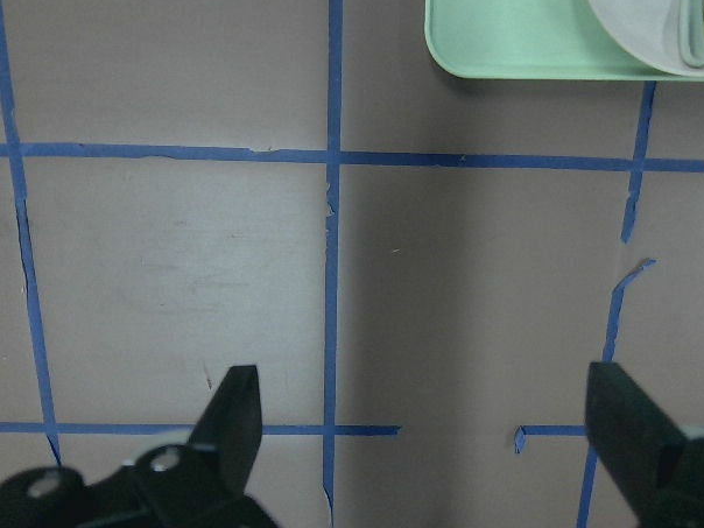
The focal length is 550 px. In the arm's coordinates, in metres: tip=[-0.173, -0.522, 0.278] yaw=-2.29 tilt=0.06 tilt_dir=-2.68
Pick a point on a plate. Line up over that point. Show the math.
Plate: pixel (633, 2)
Going straight down, the gripper lands at: (384, 215)
Gap right in the picture ~ 0.182 m
Gap up in the picture ~ 0.153 m
Picture right, in the arm's axes = (cos(yaw), sin(yaw)) = (cos(-2.29), sin(-2.29)) = (-0.659, -0.752)
Picture up, in the arm's axes = (-sin(yaw), cos(yaw)) = (0.752, -0.659)
Move = gap right * picture right + gap up * picture up = 0.182 * (-0.659, -0.752) + 0.153 * (0.752, -0.659) = (-0.005, -0.238) m
Goal = tip + move = (-0.173, -0.522) + (-0.005, -0.238) = (-0.178, -0.760) m
Length of the move = sqrt((-0.005)**2 + (-0.238)**2) = 0.238 m
Lined up before the move (within 0.02 m)? 0.238 >= 0.02, so no
